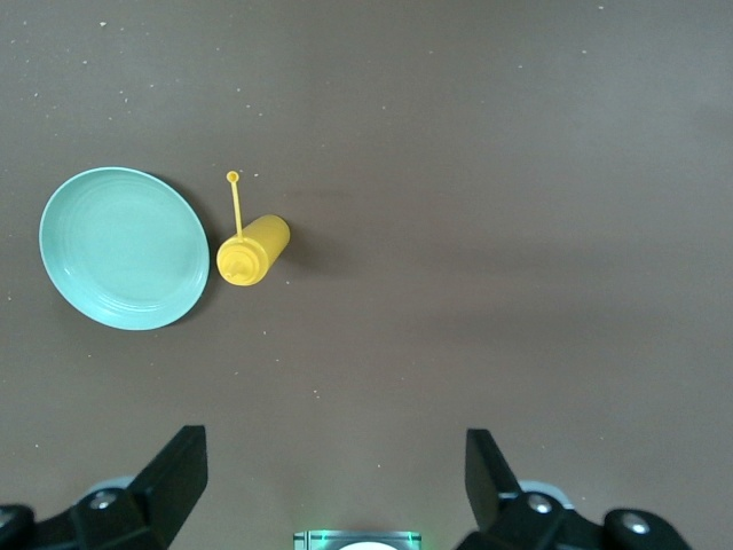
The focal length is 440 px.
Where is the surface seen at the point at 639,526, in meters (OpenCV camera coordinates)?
(0.057, 0.053, 0.093)

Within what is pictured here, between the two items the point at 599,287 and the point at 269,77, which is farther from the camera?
the point at 599,287

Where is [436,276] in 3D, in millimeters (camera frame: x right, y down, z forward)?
(86, 0, 564)

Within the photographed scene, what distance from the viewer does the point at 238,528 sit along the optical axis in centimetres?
67.0

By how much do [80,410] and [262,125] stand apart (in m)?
0.47

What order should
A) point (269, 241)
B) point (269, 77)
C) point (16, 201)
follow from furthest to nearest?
point (16, 201) → point (269, 77) → point (269, 241)

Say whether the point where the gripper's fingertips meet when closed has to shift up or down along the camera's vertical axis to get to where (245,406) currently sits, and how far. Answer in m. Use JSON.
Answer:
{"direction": "down", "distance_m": 0.119}

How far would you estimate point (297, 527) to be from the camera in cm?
67.1

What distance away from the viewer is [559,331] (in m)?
0.59

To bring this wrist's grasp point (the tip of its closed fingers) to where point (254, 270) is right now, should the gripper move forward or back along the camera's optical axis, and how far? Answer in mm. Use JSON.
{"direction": "forward", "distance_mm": 243}

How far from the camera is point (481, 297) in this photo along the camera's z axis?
573 mm

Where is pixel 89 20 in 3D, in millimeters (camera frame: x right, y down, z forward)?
(-303, -279, 476)

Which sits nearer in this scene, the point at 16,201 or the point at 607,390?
the point at 16,201

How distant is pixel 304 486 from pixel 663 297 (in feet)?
1.85

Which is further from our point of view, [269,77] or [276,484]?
[276,484]

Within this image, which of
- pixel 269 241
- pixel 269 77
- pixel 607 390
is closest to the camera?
pixel 269 241

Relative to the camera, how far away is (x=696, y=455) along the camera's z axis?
2.119 feet

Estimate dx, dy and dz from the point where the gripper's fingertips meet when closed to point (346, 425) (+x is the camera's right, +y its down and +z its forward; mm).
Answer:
(-21, 149, 458)

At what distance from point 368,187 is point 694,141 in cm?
39.4

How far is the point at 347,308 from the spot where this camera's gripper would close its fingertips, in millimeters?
410

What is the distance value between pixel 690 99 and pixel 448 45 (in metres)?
0.29

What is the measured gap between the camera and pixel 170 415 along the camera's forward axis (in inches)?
24.14

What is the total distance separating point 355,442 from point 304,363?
0.468ft

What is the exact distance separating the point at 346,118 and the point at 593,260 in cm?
35.6

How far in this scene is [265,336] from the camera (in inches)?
22.94

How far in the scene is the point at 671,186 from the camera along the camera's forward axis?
53.9cm

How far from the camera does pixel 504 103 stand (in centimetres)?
50.9
